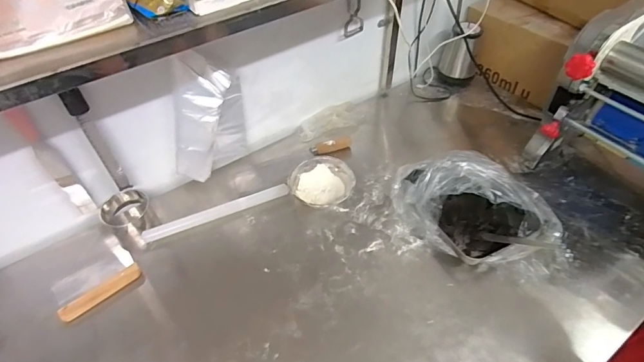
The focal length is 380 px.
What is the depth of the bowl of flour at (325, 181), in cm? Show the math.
Endpoints: (287, 181), (355, 181)
Physical size ≈ 15.8 cm
Size in the image = 355 − 287 = 68 px
Distance = focal length × physical size ÷ size in the image = 380 × 15.8 ÷ 68 = 88.3 cm
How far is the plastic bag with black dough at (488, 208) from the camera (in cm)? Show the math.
Endpoints: (408, 164), (534, 252)
Physical size ≈ 31.3 cm
Size in the image = √((534 − 408)² + (252 − 164)²) = 154 px
Distance = focal length × physical size ÷ size in the image = 380 × 31.3 ÷ 154 = 77.2 cm
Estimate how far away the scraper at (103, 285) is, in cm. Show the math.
Endpoints: (56, 312), (133, 259)
Physical size ≈ 18.5 cm
Size in the image = √((133 − 56)² + (312 − 259)²) = 93 px
Distance = focal length × physical size ÷ size in the image = 380 × 18.5 ÷ 93 = 75.6 cm
